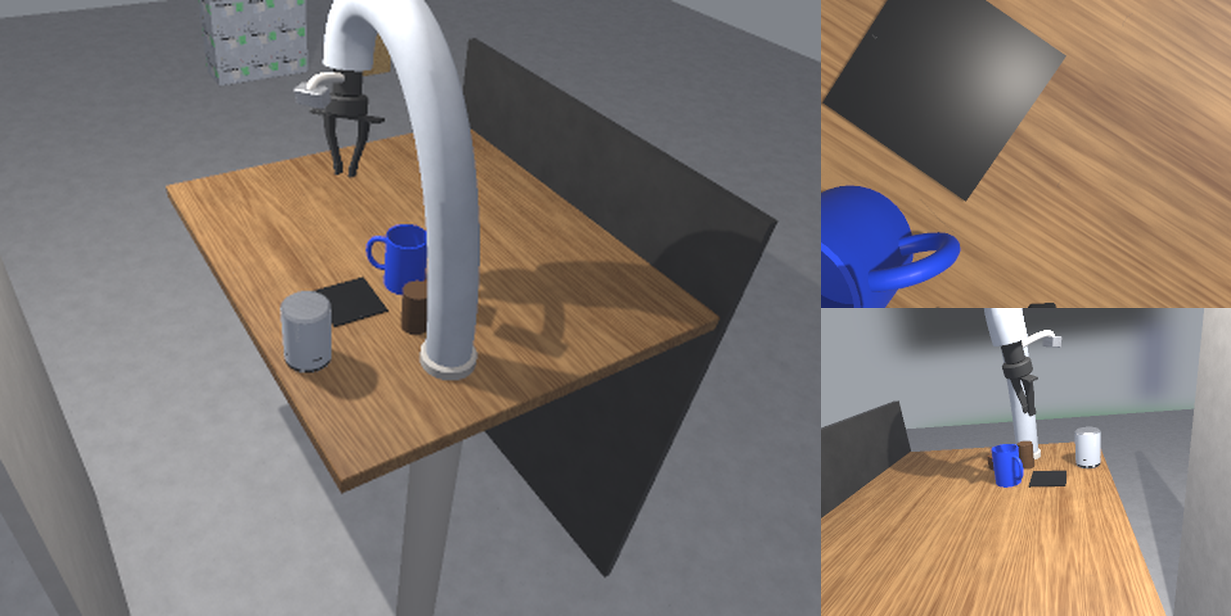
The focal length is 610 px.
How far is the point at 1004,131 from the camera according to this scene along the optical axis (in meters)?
0.344

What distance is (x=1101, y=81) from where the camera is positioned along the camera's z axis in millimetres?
343

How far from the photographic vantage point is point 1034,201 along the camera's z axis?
1.158 ft

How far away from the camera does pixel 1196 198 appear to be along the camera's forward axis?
0.349m

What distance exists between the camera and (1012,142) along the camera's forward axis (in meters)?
0.349
